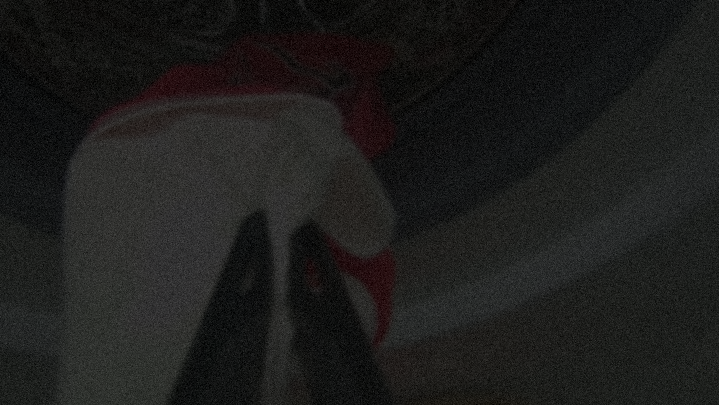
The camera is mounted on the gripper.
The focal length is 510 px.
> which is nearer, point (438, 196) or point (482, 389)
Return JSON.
{"value": "point (438, 196)"}
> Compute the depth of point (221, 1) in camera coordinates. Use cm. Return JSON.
{"value_cm": 42.6}
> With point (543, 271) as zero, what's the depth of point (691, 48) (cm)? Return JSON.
{"value_cm": -5.1}
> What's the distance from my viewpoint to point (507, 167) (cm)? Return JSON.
{"value_cm": 22.2}
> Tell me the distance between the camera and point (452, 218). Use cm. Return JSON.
{"value_cm": 22.7}
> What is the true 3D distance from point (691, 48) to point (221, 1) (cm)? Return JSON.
{"value_cm": 35.3}
